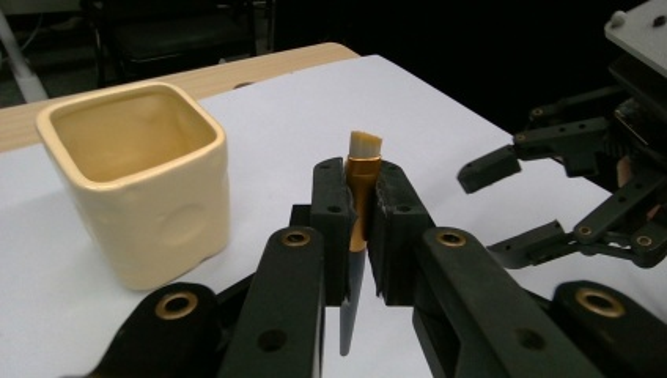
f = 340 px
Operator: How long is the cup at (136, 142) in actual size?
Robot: 129 mm
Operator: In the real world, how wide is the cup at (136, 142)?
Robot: 86 mm
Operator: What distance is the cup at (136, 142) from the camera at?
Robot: 240 mm
